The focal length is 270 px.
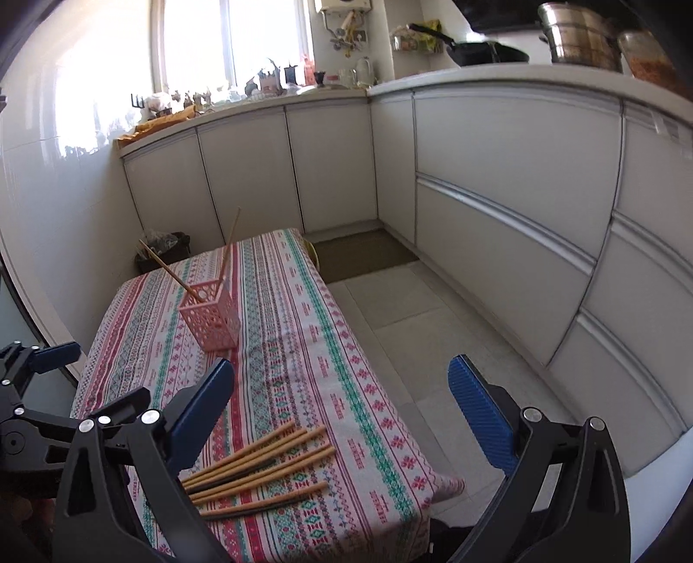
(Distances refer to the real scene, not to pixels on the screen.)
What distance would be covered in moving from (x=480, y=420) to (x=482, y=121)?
71.0 centimetres

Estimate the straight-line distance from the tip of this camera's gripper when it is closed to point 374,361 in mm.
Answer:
643

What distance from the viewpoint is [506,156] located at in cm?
49.1

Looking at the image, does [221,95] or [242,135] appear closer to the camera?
[242,135]

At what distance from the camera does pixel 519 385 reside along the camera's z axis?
0.583 m

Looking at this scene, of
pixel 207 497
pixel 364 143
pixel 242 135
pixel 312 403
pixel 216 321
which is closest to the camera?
pixel 207 497

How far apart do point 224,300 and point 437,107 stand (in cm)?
78.8

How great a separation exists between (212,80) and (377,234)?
146.7 centimetres

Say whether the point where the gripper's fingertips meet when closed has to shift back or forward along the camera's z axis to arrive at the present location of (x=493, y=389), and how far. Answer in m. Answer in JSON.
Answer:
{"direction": "back", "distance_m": 0.053}

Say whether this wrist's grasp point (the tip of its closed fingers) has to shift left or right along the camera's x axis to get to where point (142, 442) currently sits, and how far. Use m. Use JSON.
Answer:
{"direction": "left", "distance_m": 0.055}

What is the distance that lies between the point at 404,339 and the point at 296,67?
1.661 m

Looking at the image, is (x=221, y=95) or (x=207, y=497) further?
(x=221, y=95)

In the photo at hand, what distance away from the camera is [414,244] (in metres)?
1.110

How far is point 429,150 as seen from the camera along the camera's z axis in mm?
777

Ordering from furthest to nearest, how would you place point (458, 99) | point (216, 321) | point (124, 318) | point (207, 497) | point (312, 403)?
point (458, 99) > point (124, 318) > point (216, 321) > point (312, 403) > point (207, 497)

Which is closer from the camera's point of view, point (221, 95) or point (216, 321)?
point (216, 321)

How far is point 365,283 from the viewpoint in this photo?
1050mm

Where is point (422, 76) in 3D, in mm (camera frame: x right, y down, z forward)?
(249, -655, 610)

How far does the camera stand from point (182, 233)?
40.15 inches

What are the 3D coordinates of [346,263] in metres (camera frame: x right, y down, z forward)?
(0.017, -0.105, 1.186)

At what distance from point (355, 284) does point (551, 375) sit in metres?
0.776

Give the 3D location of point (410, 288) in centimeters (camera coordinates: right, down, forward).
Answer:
(25.9, 0.5, 99.6)

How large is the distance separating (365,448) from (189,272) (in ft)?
2.027

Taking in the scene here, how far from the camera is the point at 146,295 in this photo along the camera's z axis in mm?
563

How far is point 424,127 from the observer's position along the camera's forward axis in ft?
2.462

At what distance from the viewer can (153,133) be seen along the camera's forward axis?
30.92 inches

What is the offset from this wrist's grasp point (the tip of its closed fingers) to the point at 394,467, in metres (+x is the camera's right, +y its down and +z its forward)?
(0.053, 0.154, 0.103)
